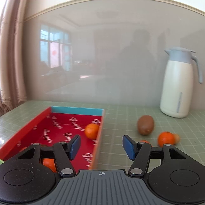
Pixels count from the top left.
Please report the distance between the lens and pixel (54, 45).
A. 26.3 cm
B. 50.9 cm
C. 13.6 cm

B.

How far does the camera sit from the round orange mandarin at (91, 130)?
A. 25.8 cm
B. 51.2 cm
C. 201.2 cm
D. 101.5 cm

A.

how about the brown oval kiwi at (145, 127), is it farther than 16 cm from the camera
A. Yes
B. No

A.

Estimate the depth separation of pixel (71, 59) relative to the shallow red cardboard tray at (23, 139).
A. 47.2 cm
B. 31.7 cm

B.

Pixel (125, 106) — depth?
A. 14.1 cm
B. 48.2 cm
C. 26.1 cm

B.

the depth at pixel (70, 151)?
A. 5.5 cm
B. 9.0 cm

B.

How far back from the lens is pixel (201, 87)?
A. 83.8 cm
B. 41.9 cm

B.

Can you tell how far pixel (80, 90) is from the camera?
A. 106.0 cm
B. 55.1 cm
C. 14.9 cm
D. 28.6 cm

B.

